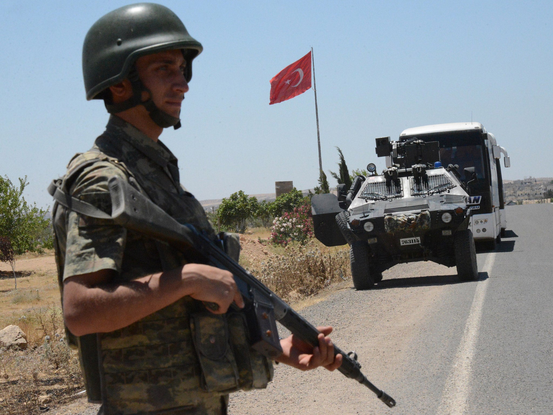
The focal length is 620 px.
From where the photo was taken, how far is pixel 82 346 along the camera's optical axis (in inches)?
71.0

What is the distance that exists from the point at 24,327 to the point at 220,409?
9.78 meters

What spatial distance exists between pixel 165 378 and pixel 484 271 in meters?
10.6

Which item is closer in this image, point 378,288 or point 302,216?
point 378,288

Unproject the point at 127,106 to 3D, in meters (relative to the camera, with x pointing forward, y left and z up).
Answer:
(1.98, 0.48, 0.33)

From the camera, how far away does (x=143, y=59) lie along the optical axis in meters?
1.99

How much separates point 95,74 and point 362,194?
975 centimetres

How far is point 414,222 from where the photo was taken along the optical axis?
10016 millimetres

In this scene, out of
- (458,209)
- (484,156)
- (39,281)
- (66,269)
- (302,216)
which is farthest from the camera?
(39,281)

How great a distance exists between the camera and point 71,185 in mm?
1716

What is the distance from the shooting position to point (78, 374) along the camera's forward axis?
6141 mm

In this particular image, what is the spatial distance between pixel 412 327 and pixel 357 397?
2342 mm

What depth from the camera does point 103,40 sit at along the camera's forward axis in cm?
203

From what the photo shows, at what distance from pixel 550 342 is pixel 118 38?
17.5 feet

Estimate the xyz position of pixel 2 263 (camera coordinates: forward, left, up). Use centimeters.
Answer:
(4322, 1928, -390)

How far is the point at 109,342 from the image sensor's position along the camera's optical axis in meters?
1.74

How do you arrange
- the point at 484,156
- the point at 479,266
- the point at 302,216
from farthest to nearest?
the point at 302,216 > the point at 484,156 > the point at 479,266

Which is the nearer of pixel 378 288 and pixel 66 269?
pixel 66 269

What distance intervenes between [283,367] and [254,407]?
1159 millimetres

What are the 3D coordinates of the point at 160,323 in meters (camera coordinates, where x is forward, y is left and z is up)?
(1.77, 0.33, -0.33)

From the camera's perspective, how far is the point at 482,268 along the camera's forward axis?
1207 cm

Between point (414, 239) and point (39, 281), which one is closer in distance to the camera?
point (414, 239)

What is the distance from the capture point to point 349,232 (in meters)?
10.5
